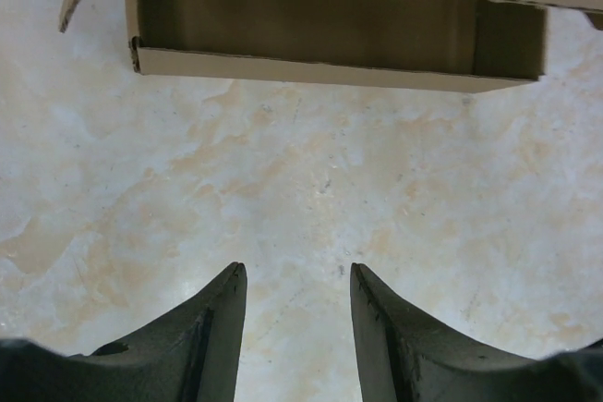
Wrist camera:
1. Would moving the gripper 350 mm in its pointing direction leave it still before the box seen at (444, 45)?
nope
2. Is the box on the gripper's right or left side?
right
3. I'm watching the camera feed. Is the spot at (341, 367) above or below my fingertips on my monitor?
below
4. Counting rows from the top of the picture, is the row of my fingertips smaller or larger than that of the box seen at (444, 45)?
larger
